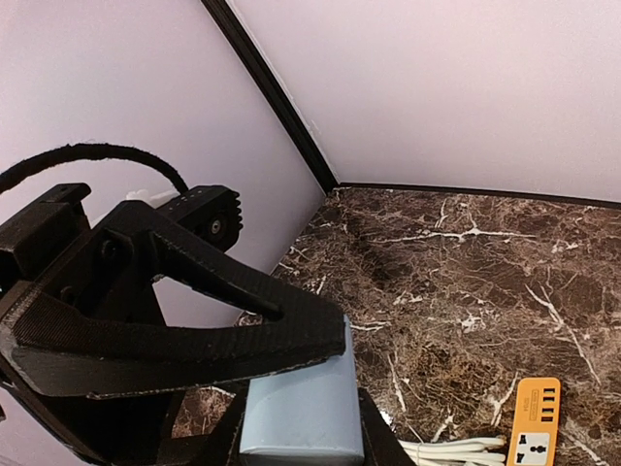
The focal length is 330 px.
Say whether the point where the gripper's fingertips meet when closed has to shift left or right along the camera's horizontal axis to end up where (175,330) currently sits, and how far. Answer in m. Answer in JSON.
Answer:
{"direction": "left", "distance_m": 0.029}

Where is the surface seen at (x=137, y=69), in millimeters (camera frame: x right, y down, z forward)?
(-283, -283, 478)

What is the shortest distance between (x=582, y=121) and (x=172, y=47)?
26.97 inches

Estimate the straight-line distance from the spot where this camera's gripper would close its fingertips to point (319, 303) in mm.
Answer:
34

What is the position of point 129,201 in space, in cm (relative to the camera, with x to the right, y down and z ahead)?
(-5.8, -1.1, 10.2)

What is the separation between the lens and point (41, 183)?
0.40m

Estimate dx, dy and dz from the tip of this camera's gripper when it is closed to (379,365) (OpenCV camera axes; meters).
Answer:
(0.105, 0.126, 0.323)

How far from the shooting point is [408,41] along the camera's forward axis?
0.43m

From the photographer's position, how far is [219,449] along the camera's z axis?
61 millimetres

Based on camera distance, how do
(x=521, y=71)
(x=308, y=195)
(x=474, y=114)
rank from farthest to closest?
(x=308, y=195) → (x=474, y=114) → (x=521, y=71)

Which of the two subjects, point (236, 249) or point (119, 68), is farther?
point (236, 249)

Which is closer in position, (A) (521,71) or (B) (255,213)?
(A) (521,71)

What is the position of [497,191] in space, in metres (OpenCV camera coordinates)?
(0.355, -0.076, 0.530)

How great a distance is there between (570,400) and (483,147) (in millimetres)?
405

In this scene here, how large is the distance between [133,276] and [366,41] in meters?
0.52

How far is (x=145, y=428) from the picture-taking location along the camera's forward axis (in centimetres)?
9.8

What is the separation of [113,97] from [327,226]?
0.48 metres

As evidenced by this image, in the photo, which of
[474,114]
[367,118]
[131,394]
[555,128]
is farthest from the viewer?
[367,118]

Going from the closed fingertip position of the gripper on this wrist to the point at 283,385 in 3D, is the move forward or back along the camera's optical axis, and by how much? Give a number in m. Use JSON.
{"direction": "back", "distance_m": 0.020}

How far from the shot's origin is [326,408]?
6.8 centimetres

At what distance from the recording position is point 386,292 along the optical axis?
0.50 metres

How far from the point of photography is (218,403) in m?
0.49

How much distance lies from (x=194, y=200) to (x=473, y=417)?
0.37m

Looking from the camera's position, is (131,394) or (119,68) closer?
(131,394)

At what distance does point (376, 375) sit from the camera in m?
0.41

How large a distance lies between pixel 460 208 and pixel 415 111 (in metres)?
0.18

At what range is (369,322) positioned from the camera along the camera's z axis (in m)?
0.47
